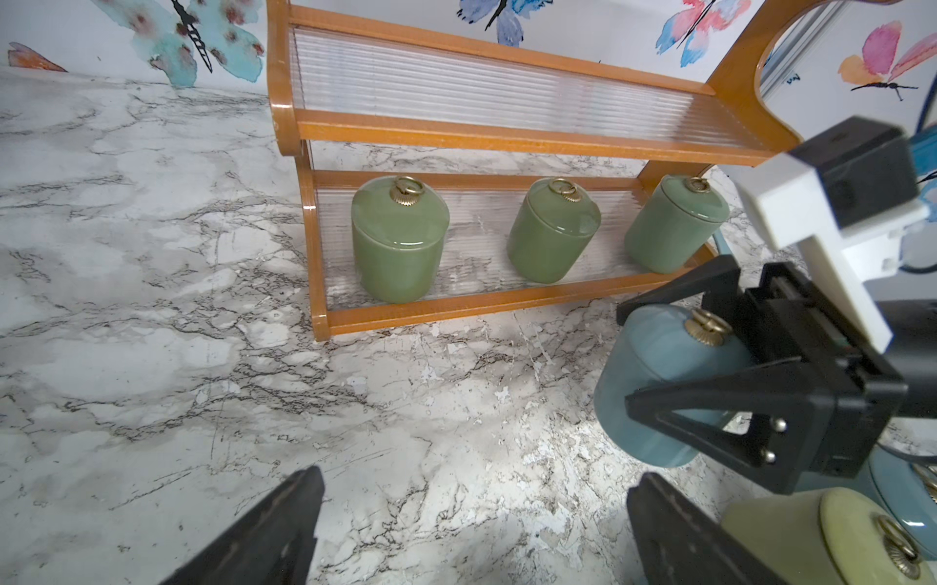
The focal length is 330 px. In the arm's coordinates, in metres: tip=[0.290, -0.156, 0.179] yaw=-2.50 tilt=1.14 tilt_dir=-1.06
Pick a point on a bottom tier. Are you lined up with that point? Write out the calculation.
Bottom tier: at (479, 285)
Spot straight below the gripper: (410, 530)
Gap right in the picture ≈ 0.051 m
Gap up in the picture ≈ 0.205 m
Picture right, in the arm's axes = (cos(yaw), sin(yaw)) = (cos(-2.50), sin(-2.50)) = (-0.801, -0.598)
Picture up, in the arm's axes = (-sin(yaw), cos(yaw)) = (0.598, -0.801)
Move = gap right * picture right + gap up * picture up = 0.051 * (-0.801, -0.598) + 0.205 * (0.598, -0.801) = (0.082, -0.195) m
Target = tip + move = (0.290, -0.156) + (0.082, -0.195) = (0.372, -0.351) m
Distance to move = sqrt(0.082^2 + (-0.195)^2) = 0.212 m
Lined up (within 0.02 m)? 0.212 >= 0.02, so no
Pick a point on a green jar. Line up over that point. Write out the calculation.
Green jar: at (398, 210)
Spot straight below the gripper: (410, 530)
Gap right in the picture ≈ -0.039 m
Gap up in the picture ≈ 0.177 m
Picture right, in the arm's axes = (cos(yaw), sin(yaw)) = (cos(-2.50), sin(-2.50)) = (-0.801, -0.598)
Picture up, in the arm's axes = (-sin(yaw), cos(yaw)) = (0.598, -0.801)
Move = gap right * picture right + gap up * picture up = -0.039 * (-0.801, -0.598) + 0.177 * (0.598, -0.801) = (0.137, -0.118) m
Target = tip + move = (0.290, -0.156) + (0.137, -0.118) = (0.427, -0.274) m
Distance to move = sqrt(0.137^2 + (-0.118)^2) = 0.181 m
Lined up to begin with (within 0.02 m)? 0.181 >= 0.02, so no
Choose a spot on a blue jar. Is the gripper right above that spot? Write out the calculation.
Blue jar: at (675, 344)
Spot straight below the gripper: (410, 530)
Gap right in the picture ≈ 0.128 m
Gap up in the picture ≈ 0.076 m
Picture right, in the arm's axes = (cos(yaw), sin(yaw)) = (cos(-2.50), sin(-2.50)) = (-0.801, -0.598)
Picture up, in the arm's axes = (-sin(yaw), cos(yaw)) = (0.598, -0.801)
Move = gap right * picture right + gap up * picture up = 0.128 * (-0.801, -0.598) + 0.076 * (0.598, -0.801) = (-0.057, -0.137) m
Target = tip + move = (0.290, -0.156) + (-0.057, -0.137) = (0.233, -0.293) m
Distance to move = sqrt((-0.057)^2 + (-0.137)^2) = 0.148 m
Lined up (within 0.02 m)? 0.148 >= 0.02, so no
